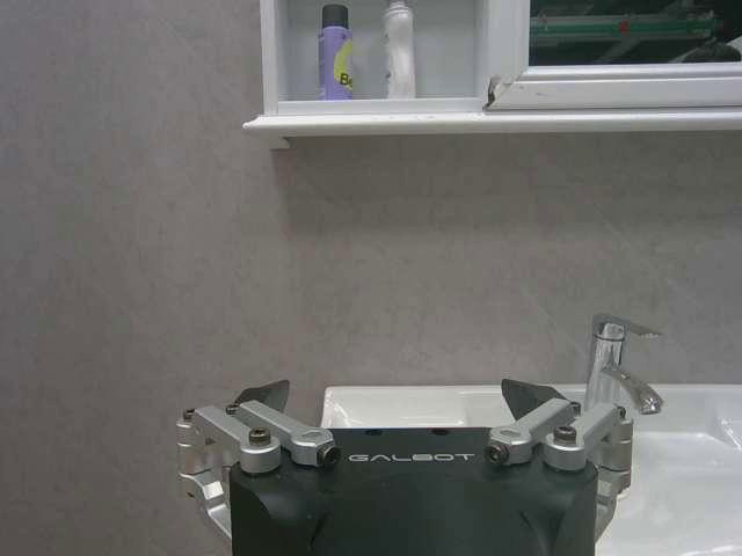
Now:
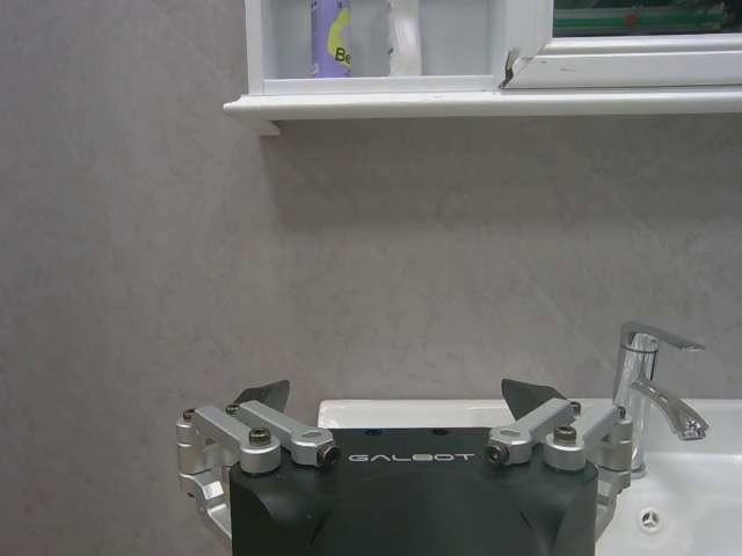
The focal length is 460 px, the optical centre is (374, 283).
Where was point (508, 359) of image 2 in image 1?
[494, 349]
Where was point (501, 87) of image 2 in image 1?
[485, 108]
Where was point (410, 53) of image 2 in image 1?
[406, 78]
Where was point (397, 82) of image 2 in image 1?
[394, 104]
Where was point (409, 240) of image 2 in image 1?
[405, 242]
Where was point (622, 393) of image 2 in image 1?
[594, 378]
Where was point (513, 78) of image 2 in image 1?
[494, 101]
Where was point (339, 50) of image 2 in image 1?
[343, 75]
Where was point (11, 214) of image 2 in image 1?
[45, 219]
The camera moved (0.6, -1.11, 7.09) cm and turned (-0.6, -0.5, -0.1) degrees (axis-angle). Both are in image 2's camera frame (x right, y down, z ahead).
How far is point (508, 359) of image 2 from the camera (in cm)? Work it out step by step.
Same point in image 1: (494, 349)
Lens distortion: small
With the camera's turn undone = (494, 349) rotated by (0.6, 0.5, 0.1) degrees = (498, 344)
Parallax in y = 344 - 359 = -15 px
Pixels from centre = 344 - 283 = 61 px
Depth = (focal length * move down - pixels from centre * move ahead) / parallax = (460 * (-1.11) - 61 * 7.09) / (-15) = (-510.6 - 432.49) / (-15) = -943.09 / (-15) = 62.9 cm
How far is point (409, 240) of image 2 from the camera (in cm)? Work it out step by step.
Same point in image 1: (405, 242)
Lens distortion: small
With the camera's turn undone = (405, 242) rotated by (0.6, 0.5, 0.1) degrees = (409, 237)
Parallax in y = 237 - 240 = -3 px, too small to triangulate
Depth ~ 61.8 cm
